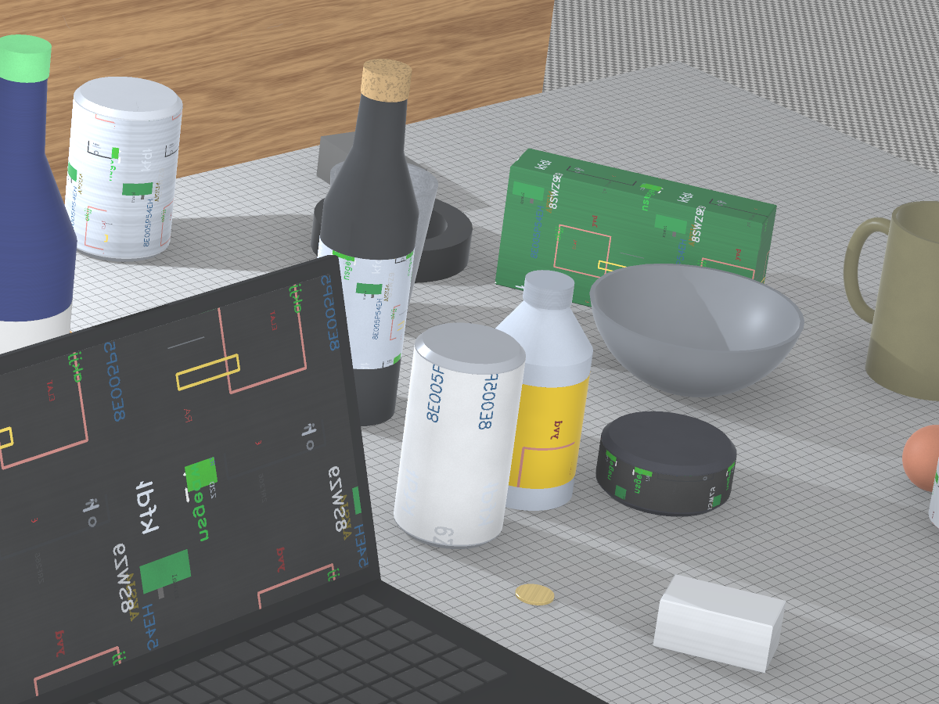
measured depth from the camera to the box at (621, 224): 8.5ft
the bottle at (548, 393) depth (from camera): 7.6ft
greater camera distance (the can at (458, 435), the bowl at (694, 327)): The bowl
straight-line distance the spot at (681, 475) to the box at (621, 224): 1.0ft
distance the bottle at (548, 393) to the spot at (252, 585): 0.9ft
